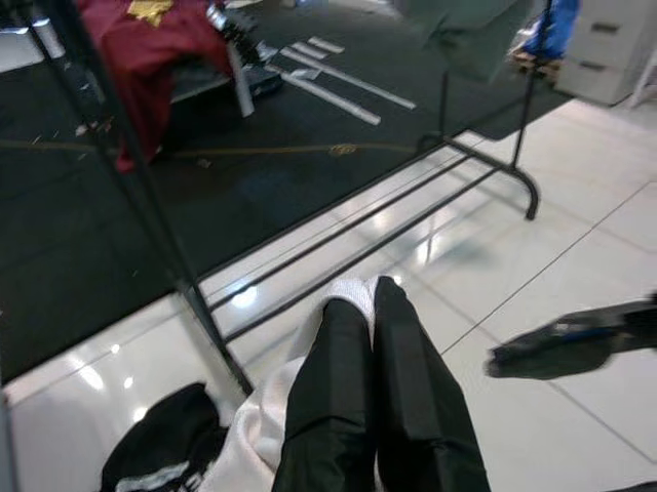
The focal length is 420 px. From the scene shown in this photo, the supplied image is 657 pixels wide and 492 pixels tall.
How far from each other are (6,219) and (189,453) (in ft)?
3.650

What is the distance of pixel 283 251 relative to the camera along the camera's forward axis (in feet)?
3.978

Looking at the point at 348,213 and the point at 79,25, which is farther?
the point at 348,213

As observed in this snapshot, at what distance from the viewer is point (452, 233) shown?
126.8 centimetres

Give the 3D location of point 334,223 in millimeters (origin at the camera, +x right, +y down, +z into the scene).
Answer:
(8, -67, 1292)

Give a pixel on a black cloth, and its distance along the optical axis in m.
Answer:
(165, 451), 0.810 m

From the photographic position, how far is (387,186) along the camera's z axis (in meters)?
1.421

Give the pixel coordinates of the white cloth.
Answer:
(270, 409)

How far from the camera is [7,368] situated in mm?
997

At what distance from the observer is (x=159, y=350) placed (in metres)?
1.021

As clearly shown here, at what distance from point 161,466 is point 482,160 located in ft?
3.987

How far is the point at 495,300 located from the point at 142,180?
886 millimetres

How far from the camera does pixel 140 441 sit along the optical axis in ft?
2.718

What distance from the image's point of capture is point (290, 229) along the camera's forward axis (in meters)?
1.260

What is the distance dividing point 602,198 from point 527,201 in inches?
9.86

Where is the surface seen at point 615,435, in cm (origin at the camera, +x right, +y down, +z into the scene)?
(58.3, 39.0, 84.2)

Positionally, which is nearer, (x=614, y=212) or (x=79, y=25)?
(x=79, y=25)

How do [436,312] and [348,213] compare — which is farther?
[348,213]

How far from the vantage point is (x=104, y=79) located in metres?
0.539
